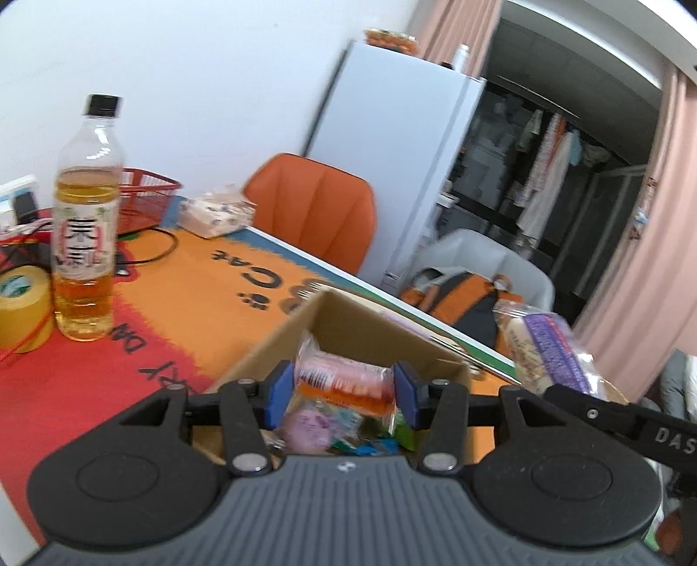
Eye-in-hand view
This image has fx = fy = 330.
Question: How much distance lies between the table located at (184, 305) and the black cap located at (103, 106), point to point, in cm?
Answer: 25.1 centimeters

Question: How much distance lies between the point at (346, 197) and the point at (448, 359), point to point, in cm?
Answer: 91.5 centimeters

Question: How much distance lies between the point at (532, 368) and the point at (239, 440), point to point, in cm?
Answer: 18.1 centimeters

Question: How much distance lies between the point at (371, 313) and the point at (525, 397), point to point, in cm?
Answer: 21.1 centimeters

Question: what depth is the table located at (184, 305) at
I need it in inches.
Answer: Close to 14.2 inches.

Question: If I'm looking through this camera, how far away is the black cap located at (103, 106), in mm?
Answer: It's 171 millimeters away.

